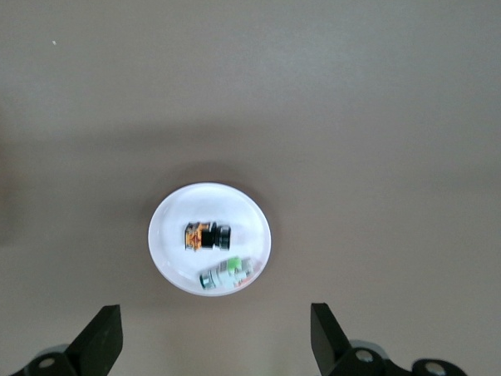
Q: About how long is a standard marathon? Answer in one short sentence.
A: A standard marathon is about 42.2 kilometres long.
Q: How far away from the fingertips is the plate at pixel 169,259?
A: 35.4 cm.
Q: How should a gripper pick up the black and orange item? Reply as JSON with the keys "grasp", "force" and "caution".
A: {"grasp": "close the jaws on opposite sides of its body", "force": "gentle but firm", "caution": "avoid knocking the item beside it"}
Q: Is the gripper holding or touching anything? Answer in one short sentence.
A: No, the gripper's jaws are open and aren't holding or touching anything.
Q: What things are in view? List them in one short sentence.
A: A round white plate holding a small black and orange item and a small white and green item, on a plain greyish surface, with two dark gripper jaws at the bottom edge.
